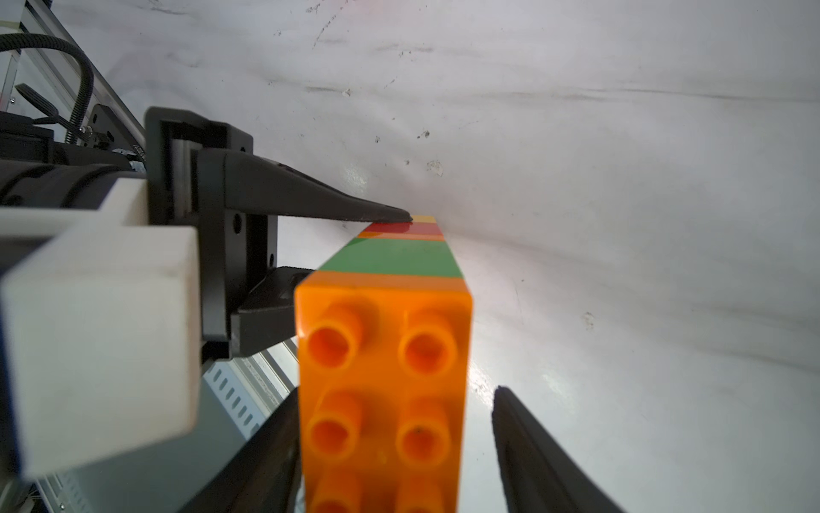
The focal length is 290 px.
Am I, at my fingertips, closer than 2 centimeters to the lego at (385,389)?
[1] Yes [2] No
2

